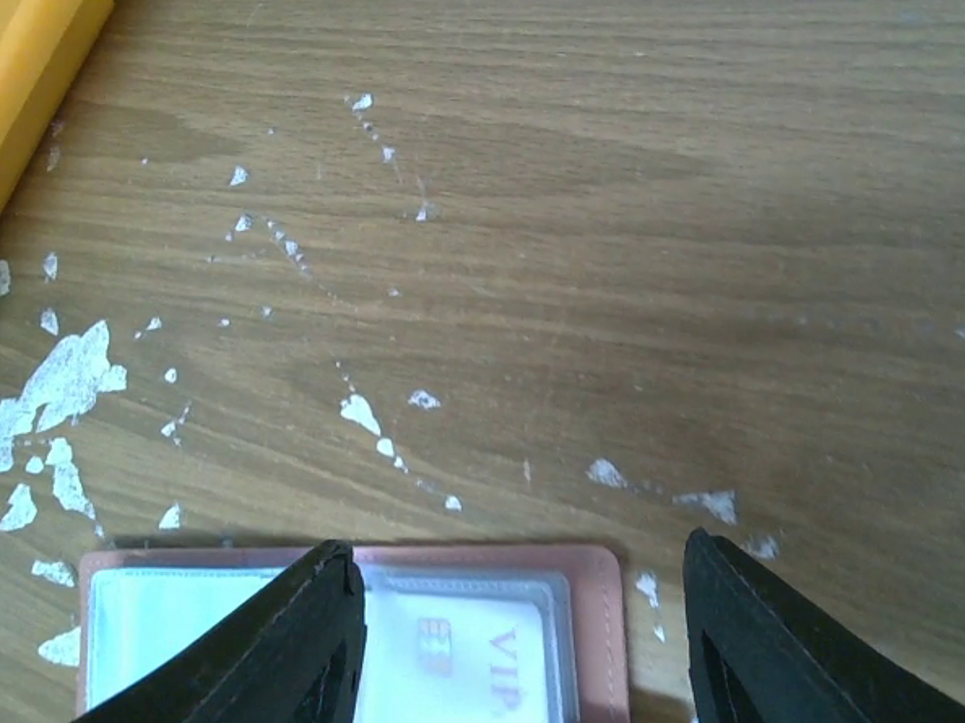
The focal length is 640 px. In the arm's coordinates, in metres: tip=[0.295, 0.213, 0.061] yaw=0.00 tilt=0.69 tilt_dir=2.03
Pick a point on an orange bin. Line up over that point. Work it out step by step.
Orange bin: at (54, 8)
Going straight down, the gripper lands at: (600, 534)
Offset right in the image ≈ -0.152 m
Offset up in the image ≈ 0.147 m
Image right, in the arm's axes = (cos(yaw), sin(yaw)) = (cos(0.00), sin(0.00)) = (1.000, 0.000)
Image up, in the arm's axes = (-sin(yaw), cos(yaw)) = (0.000, 1.000)
Move = offset right × image right + offset up × image up = -0.152 × (1.000, 0.000) + 0.147 × (0.000, 1.000) = (-0.152, 0.147) m
New position = tip + move = (0.295, 0.213) + (-0.152, 0.147) = (0.143, 0.360) m
Distance to move = √((-0.152)² + 0.147²) = 0.211 m
Lined up before moving (within 0.02 m)? 0.211 ≥ 0.02, so no
